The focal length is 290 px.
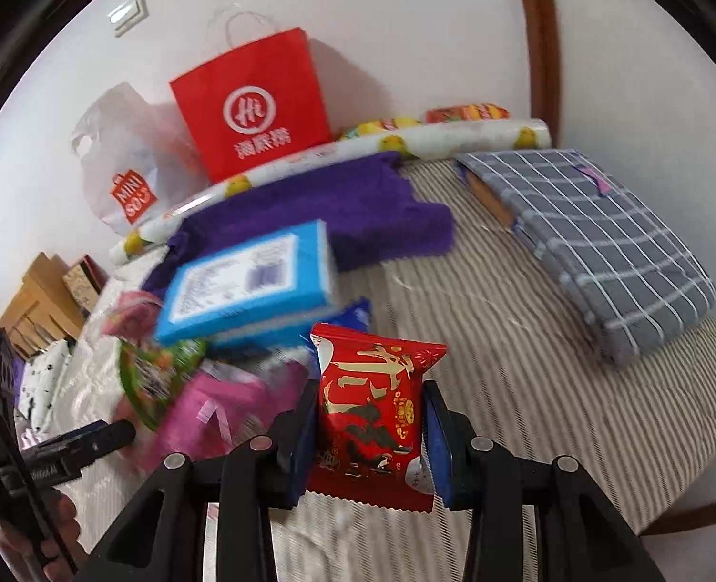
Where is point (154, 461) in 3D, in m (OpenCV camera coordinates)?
(-0.128, 0.101, 0.126)

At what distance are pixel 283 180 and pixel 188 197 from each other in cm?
20.4

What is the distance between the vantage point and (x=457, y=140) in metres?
0.409

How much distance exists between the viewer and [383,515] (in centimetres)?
13.3

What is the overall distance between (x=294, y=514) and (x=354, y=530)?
0.039 meters

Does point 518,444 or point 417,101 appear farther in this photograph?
point 417,101

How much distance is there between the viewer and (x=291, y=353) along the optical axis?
227 millimetres

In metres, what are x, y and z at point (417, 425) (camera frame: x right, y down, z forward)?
(0.021, 0.047, 0.094)

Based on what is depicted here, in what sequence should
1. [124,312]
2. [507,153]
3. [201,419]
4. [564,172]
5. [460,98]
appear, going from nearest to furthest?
1. [201,419]
2. [124,312]
3. [564,172]
4. [507,153]
5. [460,98]

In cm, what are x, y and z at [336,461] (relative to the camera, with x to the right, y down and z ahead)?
(-0.8, 5.9, 8.9)

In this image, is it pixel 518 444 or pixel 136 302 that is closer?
pixel 518 444

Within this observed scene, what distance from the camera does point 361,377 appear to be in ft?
0.326

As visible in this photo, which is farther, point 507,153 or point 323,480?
point 507,153

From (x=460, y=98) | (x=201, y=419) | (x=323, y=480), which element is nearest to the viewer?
(x=323, y=480)

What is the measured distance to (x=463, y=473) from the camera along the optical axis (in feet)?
0.206

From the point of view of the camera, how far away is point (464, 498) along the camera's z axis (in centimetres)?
5.6

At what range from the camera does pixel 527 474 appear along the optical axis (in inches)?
2.33

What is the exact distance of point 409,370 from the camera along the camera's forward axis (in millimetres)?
103

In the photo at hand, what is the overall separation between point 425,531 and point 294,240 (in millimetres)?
225

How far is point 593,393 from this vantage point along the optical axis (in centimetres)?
14.6

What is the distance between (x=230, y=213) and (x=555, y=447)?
48.9 cm

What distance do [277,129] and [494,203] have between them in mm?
350

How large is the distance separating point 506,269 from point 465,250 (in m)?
0.047
